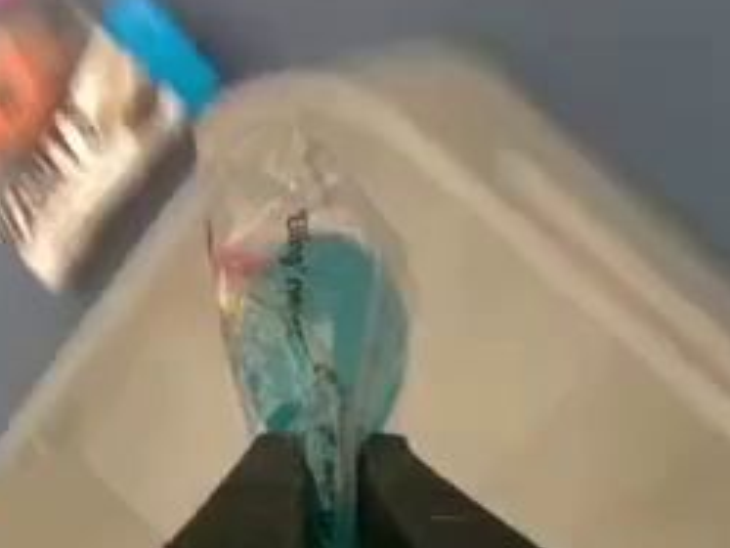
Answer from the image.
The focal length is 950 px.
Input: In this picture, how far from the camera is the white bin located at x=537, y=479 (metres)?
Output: Estimated at 0.247 metres.
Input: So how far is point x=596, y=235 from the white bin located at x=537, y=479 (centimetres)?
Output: That's roughly 10.1 centimetres.
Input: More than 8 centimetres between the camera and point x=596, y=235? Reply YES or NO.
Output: YES
